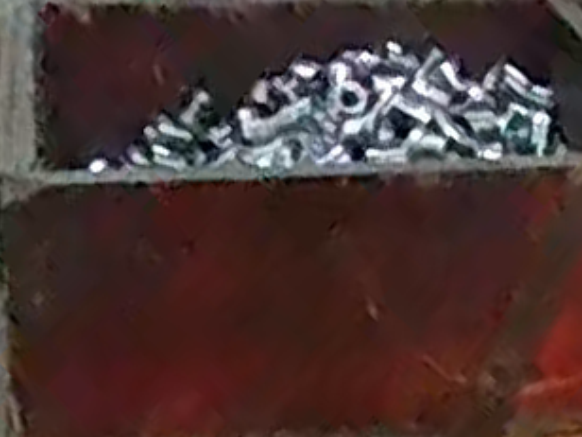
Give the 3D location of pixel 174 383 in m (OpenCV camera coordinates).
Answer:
(-0.056, 0.078, 0.643)

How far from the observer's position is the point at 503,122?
0.77 metres

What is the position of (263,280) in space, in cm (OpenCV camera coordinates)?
(-1.3, 2.9, 62.4)

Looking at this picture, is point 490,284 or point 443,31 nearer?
point 490,284

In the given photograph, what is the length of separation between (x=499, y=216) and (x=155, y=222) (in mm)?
155

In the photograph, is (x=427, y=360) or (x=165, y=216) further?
(x=427, y=360)

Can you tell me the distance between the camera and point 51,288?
60.5cm

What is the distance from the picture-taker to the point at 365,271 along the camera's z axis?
62.7cm

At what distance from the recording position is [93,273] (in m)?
0.61

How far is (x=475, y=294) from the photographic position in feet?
2.10

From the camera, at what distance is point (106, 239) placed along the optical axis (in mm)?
600

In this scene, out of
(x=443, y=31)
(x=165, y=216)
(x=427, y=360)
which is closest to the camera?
(x=165, y=216)

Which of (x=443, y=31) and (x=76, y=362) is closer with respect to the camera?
(x=76, y=362)

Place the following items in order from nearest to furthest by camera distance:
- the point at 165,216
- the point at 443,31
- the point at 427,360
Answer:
the point at 165,216, the point at 427,360, the point at 443,31

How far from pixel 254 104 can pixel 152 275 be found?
0.21 metres

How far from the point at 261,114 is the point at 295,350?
18.6 centimetres

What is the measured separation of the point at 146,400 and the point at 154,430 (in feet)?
0.06

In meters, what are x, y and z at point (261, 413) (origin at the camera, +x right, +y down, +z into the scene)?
(-0.014, 0.096, 0.664)

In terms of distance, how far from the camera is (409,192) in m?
0.60

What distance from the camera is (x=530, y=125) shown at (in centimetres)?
77.0

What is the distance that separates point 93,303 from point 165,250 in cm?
4.2

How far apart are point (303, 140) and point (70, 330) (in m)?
0.20

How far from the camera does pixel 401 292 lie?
0.64m
